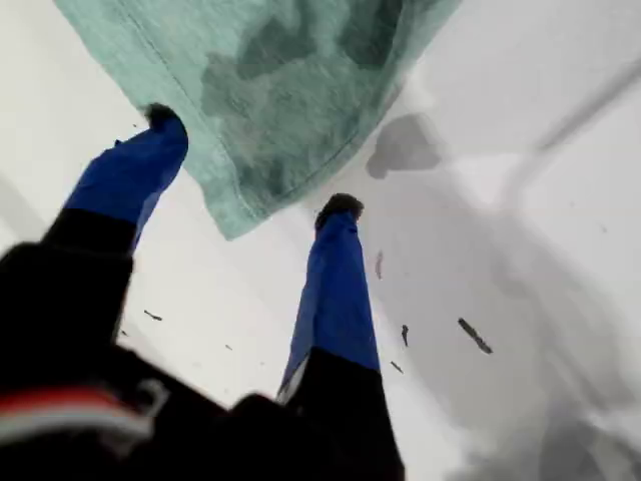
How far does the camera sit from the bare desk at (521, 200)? around 14.0 centimetres
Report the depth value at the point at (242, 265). around 21.3 centimetres
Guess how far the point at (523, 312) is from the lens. around 15.6 centimetres
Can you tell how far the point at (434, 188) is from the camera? around 14.9 centimetres
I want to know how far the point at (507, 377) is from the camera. around 17.1 centimetres
